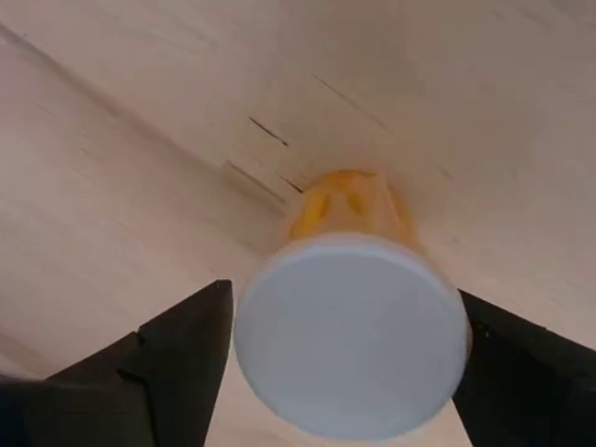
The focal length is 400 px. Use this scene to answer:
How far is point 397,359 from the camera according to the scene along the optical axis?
0.08 m

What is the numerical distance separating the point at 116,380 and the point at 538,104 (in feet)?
0.41

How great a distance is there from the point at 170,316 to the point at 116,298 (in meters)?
0.10

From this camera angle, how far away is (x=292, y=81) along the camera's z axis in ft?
0.40

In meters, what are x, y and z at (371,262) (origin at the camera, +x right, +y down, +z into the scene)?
(0.014, 0.007, 0.075)

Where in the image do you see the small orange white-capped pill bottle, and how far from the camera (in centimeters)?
(349,316), 7.7 centimeters

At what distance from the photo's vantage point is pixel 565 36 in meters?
0.11

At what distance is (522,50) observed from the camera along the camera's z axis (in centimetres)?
11.2

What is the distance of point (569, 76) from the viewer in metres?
0.11

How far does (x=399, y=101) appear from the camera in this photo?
0.12m

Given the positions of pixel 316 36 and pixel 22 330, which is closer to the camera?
pixel 316 36

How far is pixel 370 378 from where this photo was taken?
0.08 metres

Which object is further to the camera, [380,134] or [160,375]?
[380,134]

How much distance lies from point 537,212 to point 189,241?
118 mm

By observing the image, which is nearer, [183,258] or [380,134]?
[380,134]

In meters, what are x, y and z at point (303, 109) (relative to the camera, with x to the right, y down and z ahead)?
(0.002, -0.035, 0.126)

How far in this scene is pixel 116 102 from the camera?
0.435 feet

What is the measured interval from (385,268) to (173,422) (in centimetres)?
4.5
